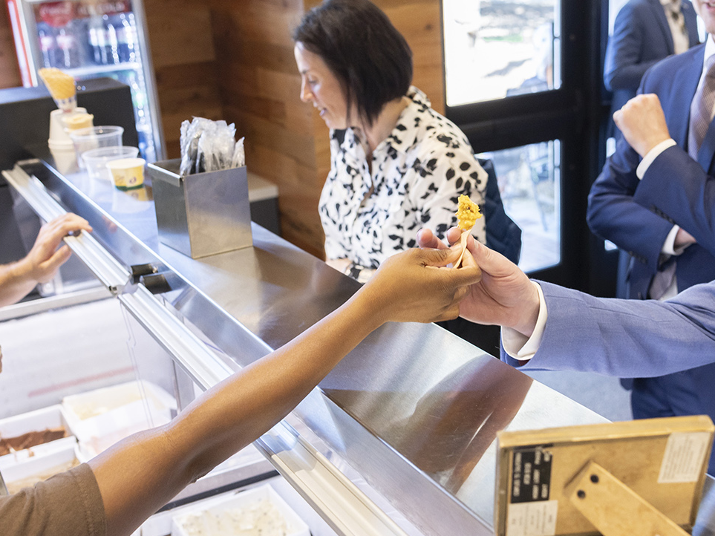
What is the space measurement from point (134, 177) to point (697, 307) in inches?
56.8

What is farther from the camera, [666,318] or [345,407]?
[666,318]

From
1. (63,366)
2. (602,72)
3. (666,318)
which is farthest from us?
(602,72)

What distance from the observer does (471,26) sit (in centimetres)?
496

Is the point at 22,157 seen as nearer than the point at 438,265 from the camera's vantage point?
No

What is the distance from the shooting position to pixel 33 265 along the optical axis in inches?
91.7

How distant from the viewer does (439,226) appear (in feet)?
7.88

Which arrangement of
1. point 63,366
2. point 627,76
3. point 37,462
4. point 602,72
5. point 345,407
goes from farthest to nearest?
point 602,72 → point 627,76 → point 63,366 → point 37,462 → point 345,407

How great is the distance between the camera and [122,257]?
205cm

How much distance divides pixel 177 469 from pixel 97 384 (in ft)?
5.82

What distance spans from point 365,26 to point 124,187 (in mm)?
797

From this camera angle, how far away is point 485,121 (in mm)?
4995

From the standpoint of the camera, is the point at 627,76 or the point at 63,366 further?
the point at 627,76

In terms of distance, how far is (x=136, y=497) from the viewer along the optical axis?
3.15 feet

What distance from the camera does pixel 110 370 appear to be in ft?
8.83

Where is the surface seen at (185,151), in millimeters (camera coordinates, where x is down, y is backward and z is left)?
(-231, -1816, 345)

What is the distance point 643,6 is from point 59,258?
3.32 m

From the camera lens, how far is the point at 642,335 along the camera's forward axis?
5.18 ft

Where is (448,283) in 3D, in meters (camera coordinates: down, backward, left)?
(0.02, -1.33, -0.14)

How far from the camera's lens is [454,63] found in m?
4.95

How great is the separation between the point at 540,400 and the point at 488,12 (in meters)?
4.22

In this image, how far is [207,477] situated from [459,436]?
3.47ft

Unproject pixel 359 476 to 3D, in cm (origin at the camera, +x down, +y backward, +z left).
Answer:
(27, -112, 0)
